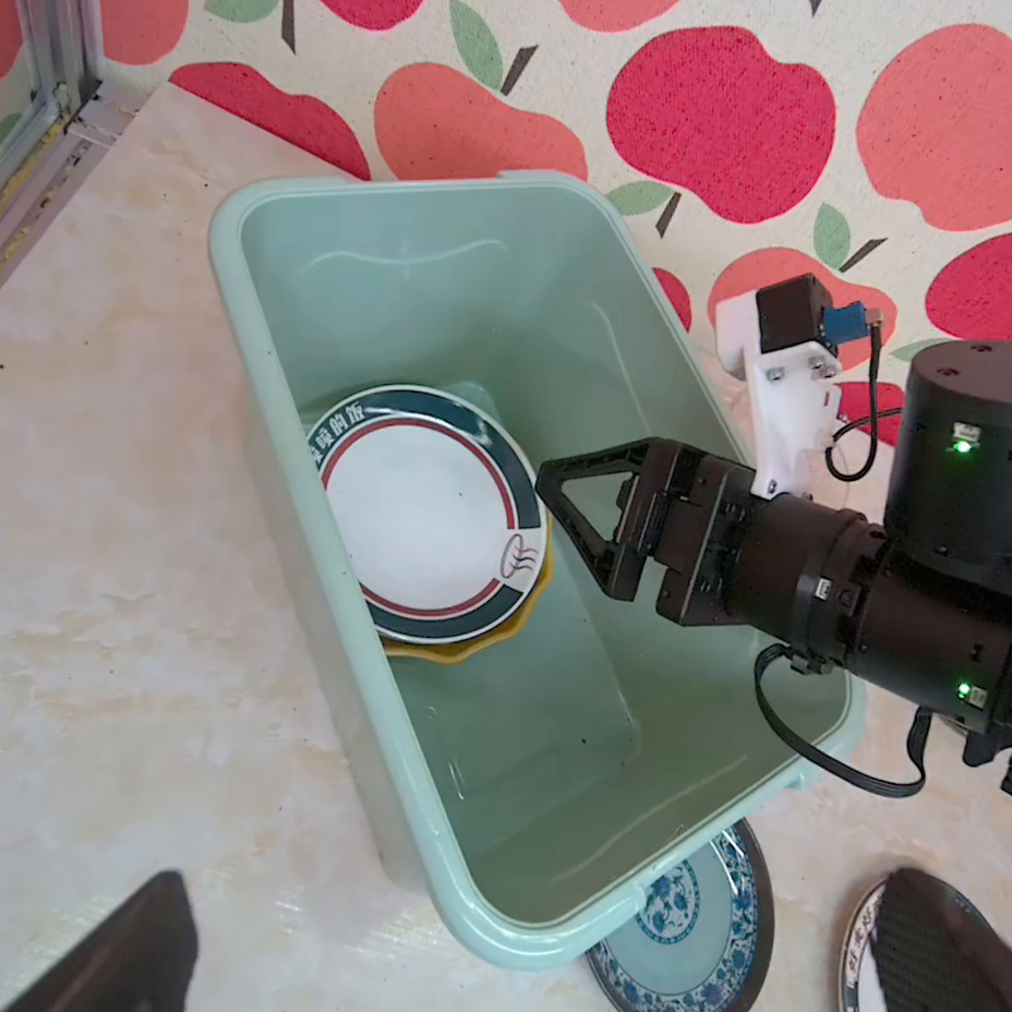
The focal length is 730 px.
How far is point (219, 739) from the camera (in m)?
0.430
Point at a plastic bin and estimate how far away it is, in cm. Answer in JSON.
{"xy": [551, 764], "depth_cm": 50.2}
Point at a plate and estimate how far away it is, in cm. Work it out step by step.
Pixel: (428, 479)
Edges: (392, 384), (484, 634)
Size in the image = √((484 − 392)² + (634 − 384)²) = 266 px
Real size ≈ 18.3 cm
Depth = focal length × real size / size in the image = 730 × 18.3 / 266 = 50.2 cm
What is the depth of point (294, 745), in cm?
44.6
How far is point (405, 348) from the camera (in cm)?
52.9
